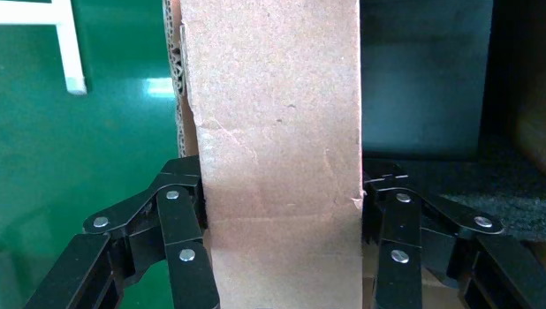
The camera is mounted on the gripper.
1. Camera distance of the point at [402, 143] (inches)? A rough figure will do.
19 in
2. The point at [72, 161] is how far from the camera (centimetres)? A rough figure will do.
137 cm
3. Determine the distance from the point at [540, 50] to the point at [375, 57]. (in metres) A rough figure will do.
0.16 m
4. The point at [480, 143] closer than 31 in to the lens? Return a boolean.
true
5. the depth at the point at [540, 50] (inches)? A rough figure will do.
16 in
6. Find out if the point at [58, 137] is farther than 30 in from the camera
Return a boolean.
true
